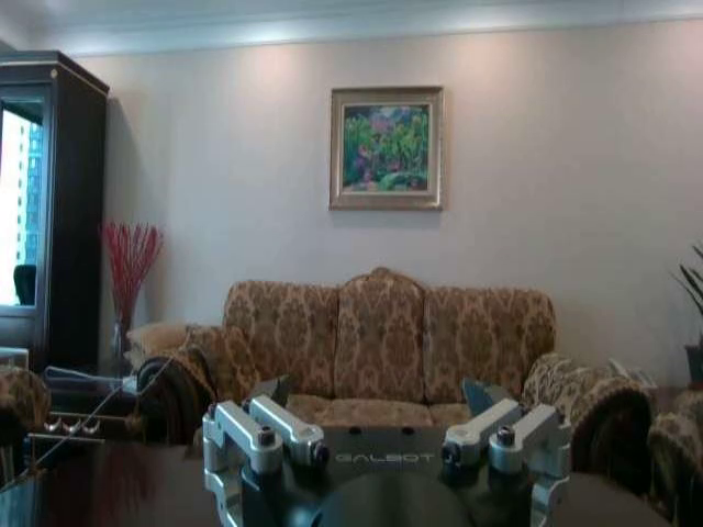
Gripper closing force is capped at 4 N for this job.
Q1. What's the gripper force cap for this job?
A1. The gripper force is capped at 4 N.

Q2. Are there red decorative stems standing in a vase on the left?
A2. Yes, on the left

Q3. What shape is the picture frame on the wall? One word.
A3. Rectangular

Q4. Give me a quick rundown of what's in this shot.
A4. A living room with a patterned brown sofa against a pale wall, a framed painting above it, a dark cabinet on the left, and two robot grippers in the foreground.

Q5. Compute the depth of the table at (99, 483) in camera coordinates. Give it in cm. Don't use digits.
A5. Ninety-six centimetres.

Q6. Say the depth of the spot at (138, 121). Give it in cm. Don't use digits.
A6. Two hundred seventy-nine centimetres.

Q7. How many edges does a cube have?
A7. 12 edges

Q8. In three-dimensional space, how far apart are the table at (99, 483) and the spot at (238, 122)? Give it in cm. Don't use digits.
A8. Two hundred fourteen centimetres.

